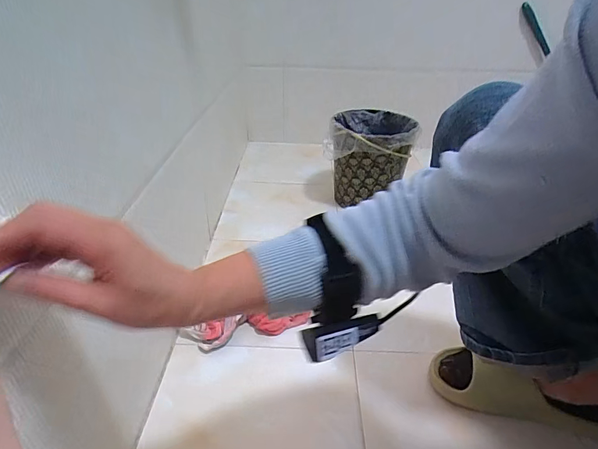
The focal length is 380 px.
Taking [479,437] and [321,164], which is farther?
[321,164]

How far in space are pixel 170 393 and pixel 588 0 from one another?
606 millimetres

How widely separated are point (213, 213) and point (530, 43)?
3.919 feet

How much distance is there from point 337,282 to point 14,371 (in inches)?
10.25

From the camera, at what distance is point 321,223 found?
33.8 cm

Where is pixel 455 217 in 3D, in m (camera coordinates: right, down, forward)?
(0.118, -0.005, 0.288)

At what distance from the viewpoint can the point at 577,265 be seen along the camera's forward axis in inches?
15.21

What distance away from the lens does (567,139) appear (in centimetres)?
21.2

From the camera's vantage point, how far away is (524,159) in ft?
0.776

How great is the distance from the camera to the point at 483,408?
1.845 ft

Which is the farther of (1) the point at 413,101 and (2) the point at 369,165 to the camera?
(1) the point at 413,101

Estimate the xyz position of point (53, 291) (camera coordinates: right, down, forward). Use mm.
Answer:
(-156, 42, 242)

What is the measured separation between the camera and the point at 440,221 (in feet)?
0.991

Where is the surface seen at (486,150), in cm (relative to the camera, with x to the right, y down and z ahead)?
(12.7, -5.0, 26.0)

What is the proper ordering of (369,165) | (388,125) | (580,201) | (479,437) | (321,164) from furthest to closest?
(321,164)
(388,125)
(369,165)
(479,437)
(580,201)

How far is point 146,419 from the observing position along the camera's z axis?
52.1 cm

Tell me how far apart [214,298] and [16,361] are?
163 millimetres

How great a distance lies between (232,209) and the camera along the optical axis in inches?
40.95

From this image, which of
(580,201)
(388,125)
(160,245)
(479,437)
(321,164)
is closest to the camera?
(580,201)

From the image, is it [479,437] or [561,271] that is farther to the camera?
[479,437]

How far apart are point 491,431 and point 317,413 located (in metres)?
0.243

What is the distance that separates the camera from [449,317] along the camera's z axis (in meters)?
0.719

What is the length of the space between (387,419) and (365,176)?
0.580 meters
